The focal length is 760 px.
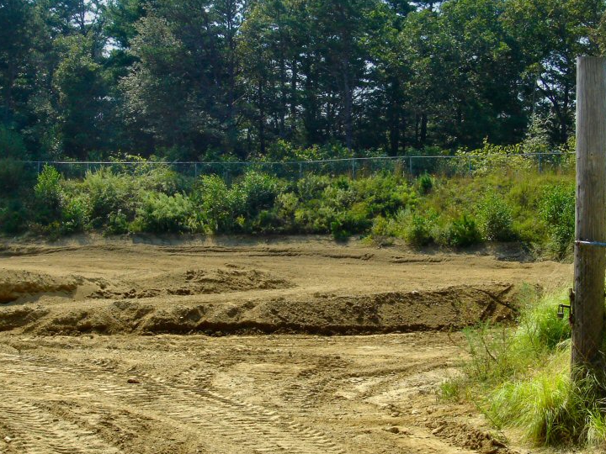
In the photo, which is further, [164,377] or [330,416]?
[164,377]

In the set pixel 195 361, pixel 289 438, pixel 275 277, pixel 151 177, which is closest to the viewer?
pixel 289 438

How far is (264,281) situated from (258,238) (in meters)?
8.37

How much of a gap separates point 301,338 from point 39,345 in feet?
15.5

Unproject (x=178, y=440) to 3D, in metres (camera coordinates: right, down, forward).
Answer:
(-1.25, 2.14, 7.57)

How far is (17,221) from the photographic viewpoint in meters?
30.0

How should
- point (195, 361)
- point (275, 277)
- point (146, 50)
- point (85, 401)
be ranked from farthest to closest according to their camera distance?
point (146, 50), point (275, 277), point (195, 361), point (85, 401)

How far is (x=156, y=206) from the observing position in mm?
28705

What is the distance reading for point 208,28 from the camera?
139 feet

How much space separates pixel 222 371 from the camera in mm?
11280

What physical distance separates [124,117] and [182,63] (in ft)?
16.5

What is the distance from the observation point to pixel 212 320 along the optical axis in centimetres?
1464

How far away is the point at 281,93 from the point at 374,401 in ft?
120

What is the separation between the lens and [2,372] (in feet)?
35.9

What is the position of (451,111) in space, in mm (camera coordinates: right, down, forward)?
(8156, -6358, 42203)

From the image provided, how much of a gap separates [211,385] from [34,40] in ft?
124

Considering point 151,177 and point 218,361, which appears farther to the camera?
point 151,177

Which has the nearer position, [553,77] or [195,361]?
[195,361]

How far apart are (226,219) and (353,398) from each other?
18850 millimetres

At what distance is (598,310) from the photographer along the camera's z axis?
7570mm

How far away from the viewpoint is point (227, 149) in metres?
41.7

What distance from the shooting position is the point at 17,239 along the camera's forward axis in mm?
29097

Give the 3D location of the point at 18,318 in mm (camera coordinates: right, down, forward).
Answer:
(-5664, 1815, 14920)
